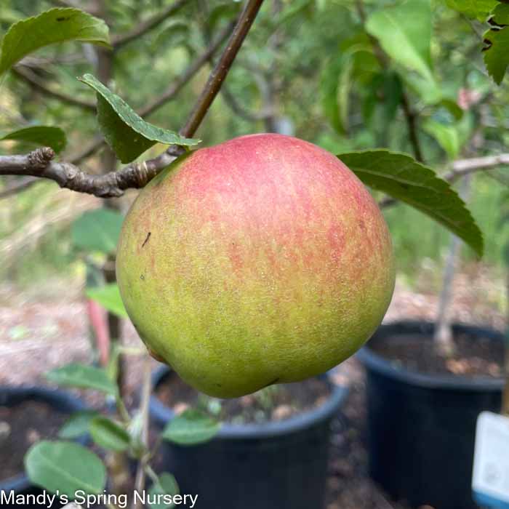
<question>Need depth of the spot at pixel (353, 295) from the camera.
A: 816 mm
B: 336 mm
C: 215 mm
D: 523 mm</question>
<answer>C</answer>
<question>Find the distance between the green leaf at (416, 190) and the camera.
A: 237 mm
B: 461 mm</question>
<answer>A</answer>
<question>What's the z-distance of the apple from the camera?
A: 98 mm
B: 454 mm
C: 211 mm</question>
<answer>C</answer>
<question>How far does the camera sit from the spot at pixel (192, 294)?
A: 212 mm
B: 95 mm
C: 63 mm
D: 142 mm</question>
<answer>A</answer>
<question>Please verify whether the lens is less than 130 mm from the spot at pixel (246, 177).
A: No
B: Yes</question>
<answer>A</answer>
<question>What is the distance between the camera and the spot at pixel (181, 203)?
A: 48 mm
B: 458 mm
C: 102 mm
D: 216 mm</question>
<answer>D</answer>
